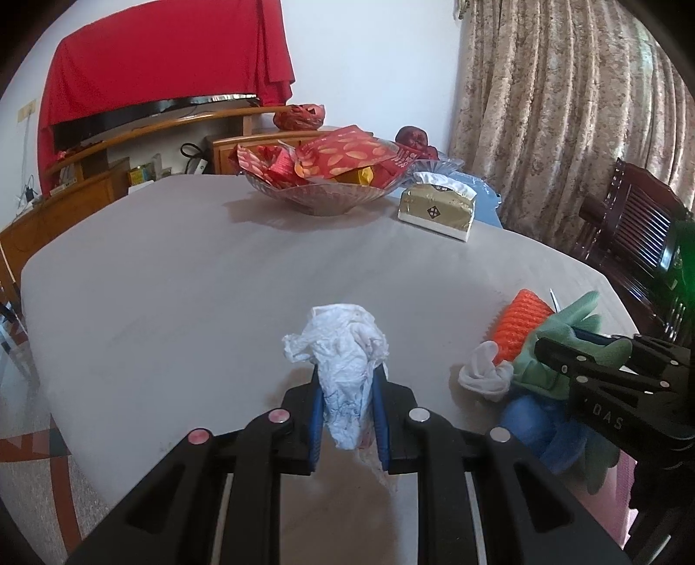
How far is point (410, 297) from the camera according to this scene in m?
0.26

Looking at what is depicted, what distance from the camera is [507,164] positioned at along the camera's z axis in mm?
1670

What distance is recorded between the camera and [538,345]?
0.482 feet

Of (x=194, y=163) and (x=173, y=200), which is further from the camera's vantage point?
(x=194, y=163)

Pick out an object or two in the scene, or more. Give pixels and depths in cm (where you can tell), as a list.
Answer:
- glass bowl (322, 196)
- small white wad (484, 376): 16.8 cm
- crumpled white tissue (343, 348): 10.2 cm
- gold tissue box (436, 211): 37.6 cm

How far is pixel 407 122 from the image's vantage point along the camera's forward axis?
5.857 ft

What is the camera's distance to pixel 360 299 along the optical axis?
0.26m

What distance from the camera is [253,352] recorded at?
195 mm

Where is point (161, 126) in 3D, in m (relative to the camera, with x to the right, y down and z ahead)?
(-0.707, -0.644, 0.665)

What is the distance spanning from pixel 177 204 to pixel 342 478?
1.814 ft

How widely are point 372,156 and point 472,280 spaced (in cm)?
21.8

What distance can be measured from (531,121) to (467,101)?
655 mm

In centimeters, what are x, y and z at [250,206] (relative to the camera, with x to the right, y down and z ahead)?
(-17.2, -15.8, 43.1)

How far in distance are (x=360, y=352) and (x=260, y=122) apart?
1533 mm

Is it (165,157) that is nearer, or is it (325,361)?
(325,361)

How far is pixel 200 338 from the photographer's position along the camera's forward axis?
199 millimetres

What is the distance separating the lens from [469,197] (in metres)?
0.37
